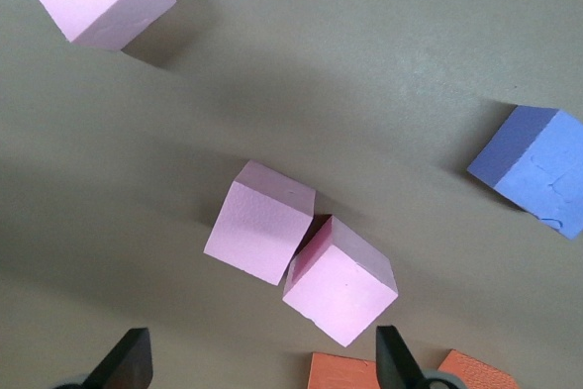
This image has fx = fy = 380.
The purple block at pixel x=541, y=169 is the target. How far do I shift sideways and vertically to align?
Right: 0.167 meters and up: 0.065 meters
Depth of the purple block at pixel x=541, y=169 from the viewer?
0.233 meters
